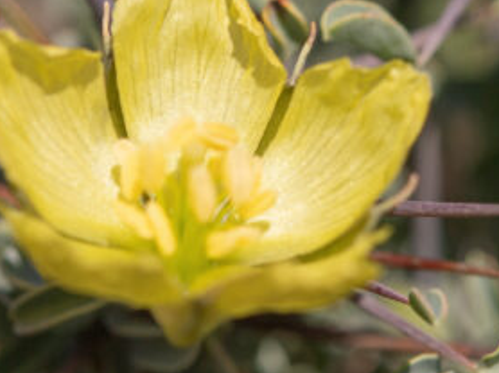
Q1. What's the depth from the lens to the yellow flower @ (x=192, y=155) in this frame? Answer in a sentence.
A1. It's 10.8cm away.

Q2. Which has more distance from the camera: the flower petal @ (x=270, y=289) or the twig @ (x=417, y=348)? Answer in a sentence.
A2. The twig is farther.

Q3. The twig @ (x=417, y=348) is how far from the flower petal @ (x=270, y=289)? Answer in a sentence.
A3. That's roughly 2.6cm.

